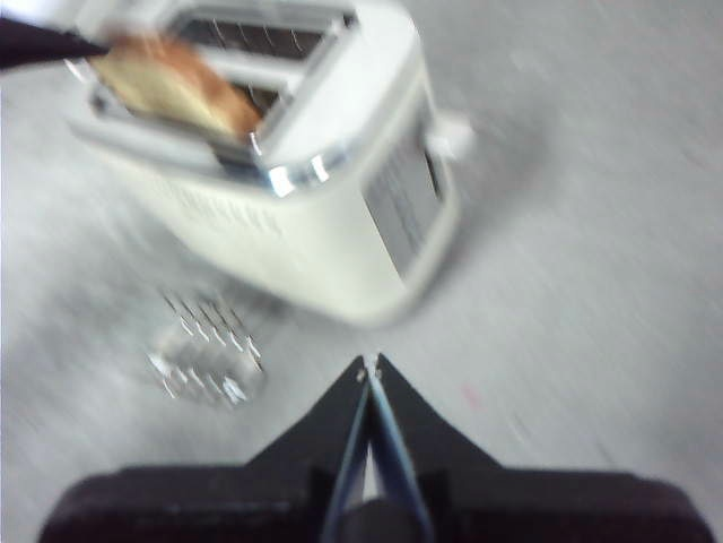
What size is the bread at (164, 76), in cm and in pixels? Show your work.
Physical size ≈ 9.4 cm
Edges: (92, 58), (247, 98)
Size in pixels = √((247 - 92)² + (98 - 58)²) = 160 px
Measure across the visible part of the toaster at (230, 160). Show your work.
Physical size ≈ 23.4 cm
Edges: (104, 158), (447, 164)
Size in pixels = √((447 - 104)² + (164 - 158)²) = 343 px
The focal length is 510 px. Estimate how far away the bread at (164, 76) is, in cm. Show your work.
Depth = focal length × physical size / size in pixels = 510 × 9.4 / 160 = 30.0 cm
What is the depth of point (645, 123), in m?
0.442
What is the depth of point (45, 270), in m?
0.558
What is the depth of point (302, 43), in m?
0.316
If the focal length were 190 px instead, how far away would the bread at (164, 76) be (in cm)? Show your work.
Depth = focal length × physical size / size in pixels = 190 × 9.4 / 160 = 11.2 cm
